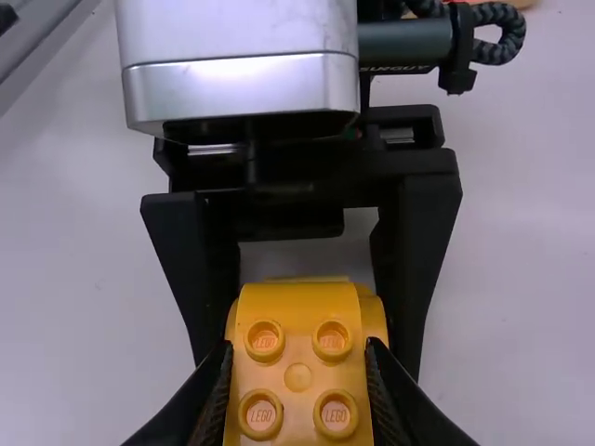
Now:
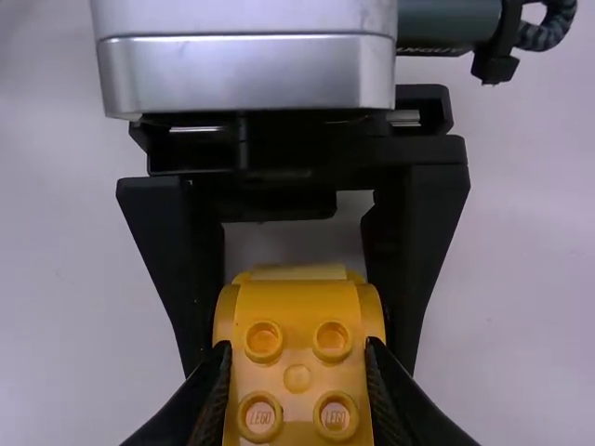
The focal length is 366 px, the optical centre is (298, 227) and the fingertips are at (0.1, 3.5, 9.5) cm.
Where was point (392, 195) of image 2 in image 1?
[389, 206]
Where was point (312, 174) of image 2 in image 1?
[314, 188]
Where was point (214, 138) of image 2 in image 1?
[228, 161]
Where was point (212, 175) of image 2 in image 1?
[226, 193]
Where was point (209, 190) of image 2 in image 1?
[225, 210]
